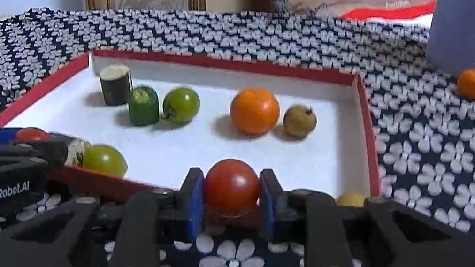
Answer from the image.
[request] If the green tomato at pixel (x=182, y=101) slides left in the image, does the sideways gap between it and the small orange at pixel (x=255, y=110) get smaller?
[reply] No
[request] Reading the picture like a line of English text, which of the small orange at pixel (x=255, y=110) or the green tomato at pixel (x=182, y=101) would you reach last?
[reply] The small orange
